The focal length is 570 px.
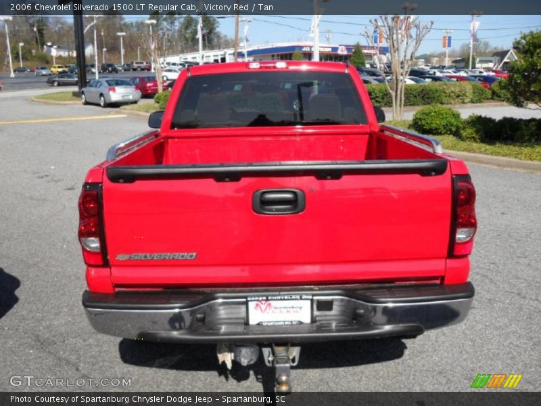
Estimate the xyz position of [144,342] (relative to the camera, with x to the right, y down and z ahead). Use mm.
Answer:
(-908, 1001, 4078)

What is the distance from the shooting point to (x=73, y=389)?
349 cm

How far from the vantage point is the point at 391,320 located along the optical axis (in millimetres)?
2949

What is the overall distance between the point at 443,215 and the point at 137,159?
2046 millimetres

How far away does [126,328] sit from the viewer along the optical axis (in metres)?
2.97

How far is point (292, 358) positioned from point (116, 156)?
1.61 meters

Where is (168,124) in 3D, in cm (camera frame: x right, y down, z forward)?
(-86, -66, 476)

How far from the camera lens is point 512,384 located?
3490 mm

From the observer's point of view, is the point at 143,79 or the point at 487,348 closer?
the point at 487,348

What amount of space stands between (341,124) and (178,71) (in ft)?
148

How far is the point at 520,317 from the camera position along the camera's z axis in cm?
436

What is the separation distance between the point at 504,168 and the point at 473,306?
22.0 feet

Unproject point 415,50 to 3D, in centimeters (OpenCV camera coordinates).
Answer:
(439, -461, 1712)

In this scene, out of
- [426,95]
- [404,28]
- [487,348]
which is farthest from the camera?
[426,95]

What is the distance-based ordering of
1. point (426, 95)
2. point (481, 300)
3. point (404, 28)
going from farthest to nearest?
point (426, 95) > point (404, 28) > point (481, 300)

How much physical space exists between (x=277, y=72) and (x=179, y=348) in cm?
239

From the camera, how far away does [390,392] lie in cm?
342

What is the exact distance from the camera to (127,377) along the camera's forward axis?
3.62 m

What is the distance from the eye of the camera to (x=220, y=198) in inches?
114

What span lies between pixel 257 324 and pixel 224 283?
28 cm

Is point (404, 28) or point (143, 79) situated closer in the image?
point (404, 28)

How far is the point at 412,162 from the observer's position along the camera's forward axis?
9.39 ft

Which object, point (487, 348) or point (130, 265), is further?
point (487, 348)
